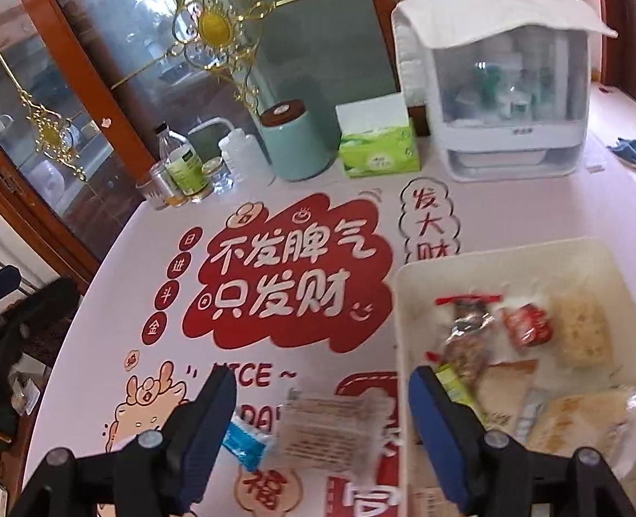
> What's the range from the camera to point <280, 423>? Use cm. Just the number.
30.7
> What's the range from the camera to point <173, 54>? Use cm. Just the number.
55.7
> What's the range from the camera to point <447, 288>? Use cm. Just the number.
34.5
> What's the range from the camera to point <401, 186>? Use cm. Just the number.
54.3
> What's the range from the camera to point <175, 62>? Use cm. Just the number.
57.6
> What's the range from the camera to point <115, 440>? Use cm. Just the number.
38.8
